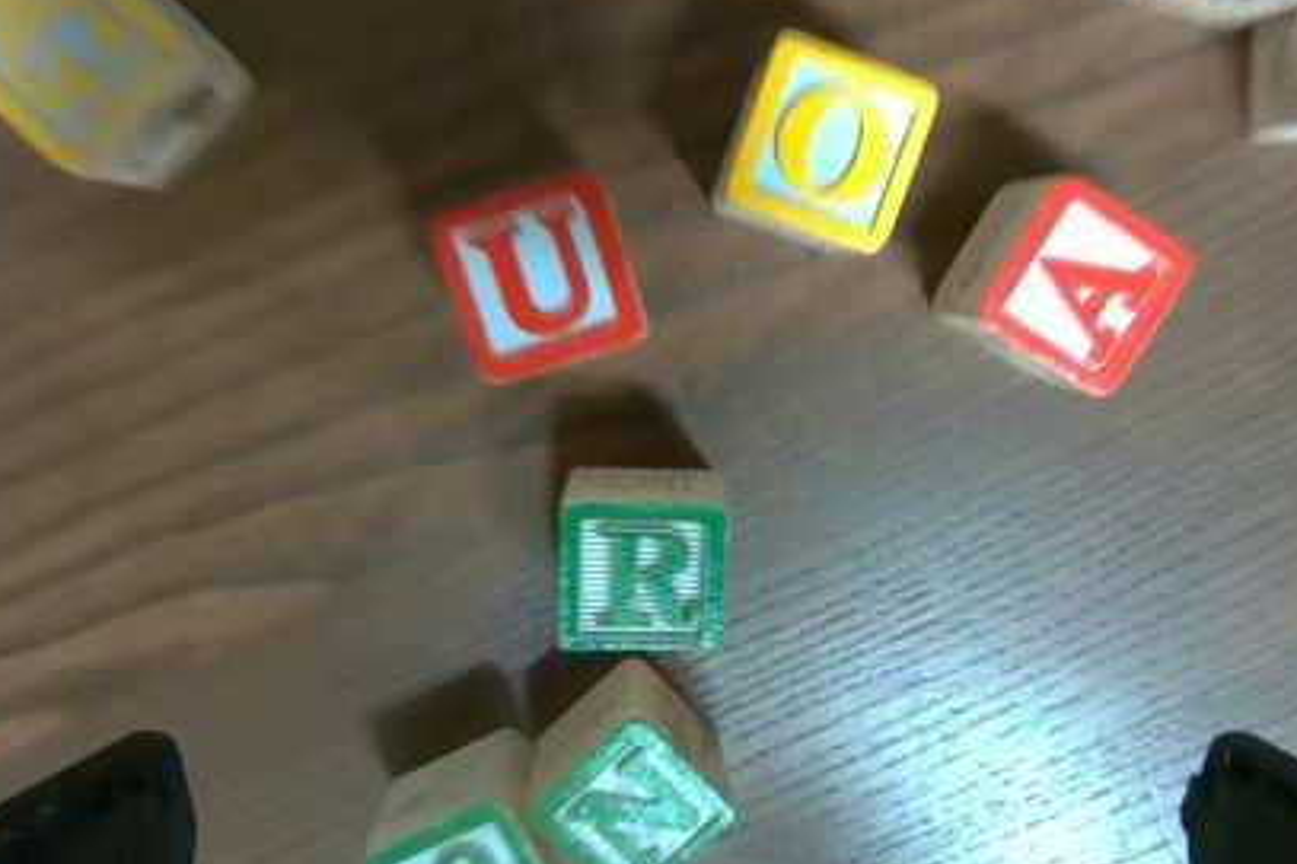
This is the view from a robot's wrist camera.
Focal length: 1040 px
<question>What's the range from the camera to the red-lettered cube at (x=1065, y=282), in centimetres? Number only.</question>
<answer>18.2</answer>
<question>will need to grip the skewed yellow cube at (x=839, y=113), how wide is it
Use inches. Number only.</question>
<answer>1.2</answer>
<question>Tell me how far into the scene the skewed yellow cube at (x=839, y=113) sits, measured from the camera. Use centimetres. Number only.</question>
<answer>17.6</answer>
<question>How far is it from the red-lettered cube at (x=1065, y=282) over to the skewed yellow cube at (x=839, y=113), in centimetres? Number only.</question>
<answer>5.0</answer>
